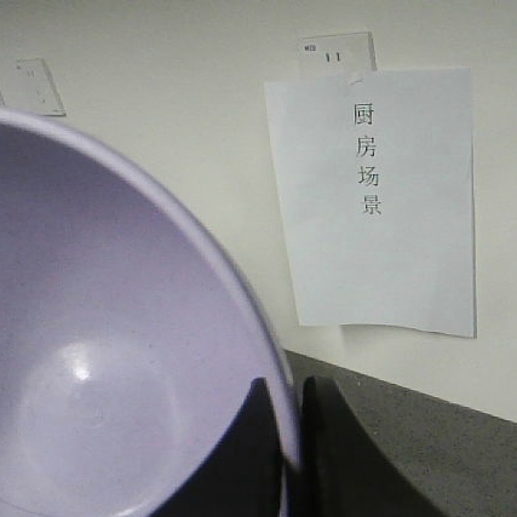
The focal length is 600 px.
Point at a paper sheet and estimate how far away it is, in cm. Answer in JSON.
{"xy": [373, 145], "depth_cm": 62.2}
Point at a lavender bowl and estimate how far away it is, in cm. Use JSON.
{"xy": [91, 342], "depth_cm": 17.8}
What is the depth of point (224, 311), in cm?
15.0
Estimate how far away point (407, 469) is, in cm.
66.6
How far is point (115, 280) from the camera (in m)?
0.166
